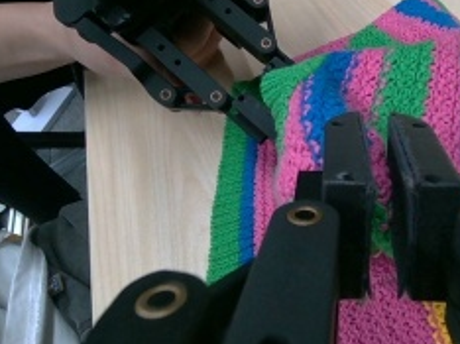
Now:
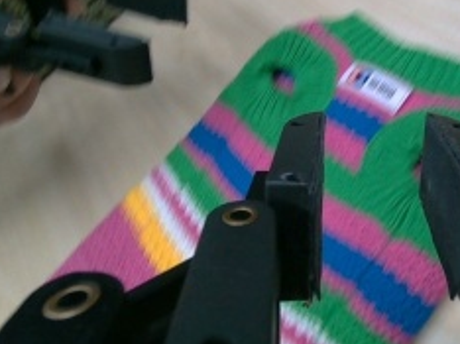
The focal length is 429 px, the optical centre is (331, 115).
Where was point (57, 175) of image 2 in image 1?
hidden
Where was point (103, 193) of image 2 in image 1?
hidden
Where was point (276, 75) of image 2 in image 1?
moved
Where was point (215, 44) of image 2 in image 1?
out of view
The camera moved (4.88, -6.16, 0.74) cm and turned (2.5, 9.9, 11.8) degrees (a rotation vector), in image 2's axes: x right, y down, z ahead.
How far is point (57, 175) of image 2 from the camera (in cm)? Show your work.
Same point in image 1: hidden, so can't triangulate
Depth ≈ 28.4 cm
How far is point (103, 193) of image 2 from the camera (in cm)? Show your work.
Same point in image 1: hidden, so can't triangulate
Depth ≈ 25.9 cm
